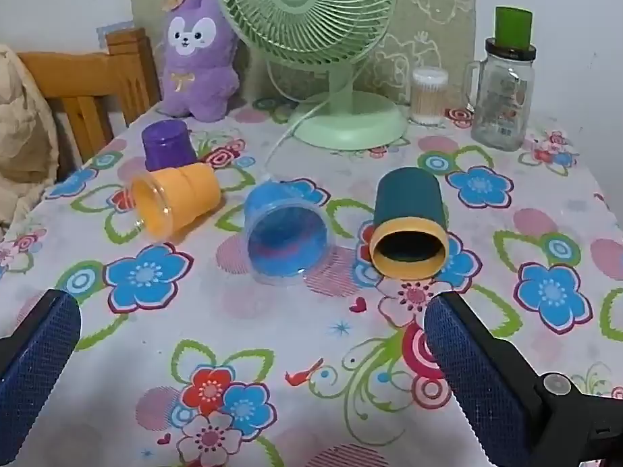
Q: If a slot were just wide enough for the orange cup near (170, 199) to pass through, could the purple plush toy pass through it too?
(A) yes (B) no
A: B
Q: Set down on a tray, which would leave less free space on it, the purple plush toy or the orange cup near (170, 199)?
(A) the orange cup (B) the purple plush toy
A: B
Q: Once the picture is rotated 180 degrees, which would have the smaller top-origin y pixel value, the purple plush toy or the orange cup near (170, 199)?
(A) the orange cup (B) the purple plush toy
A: A
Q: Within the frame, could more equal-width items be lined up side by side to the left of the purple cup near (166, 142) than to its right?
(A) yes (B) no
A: B
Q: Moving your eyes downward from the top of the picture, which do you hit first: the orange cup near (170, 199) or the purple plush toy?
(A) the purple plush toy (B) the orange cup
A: A
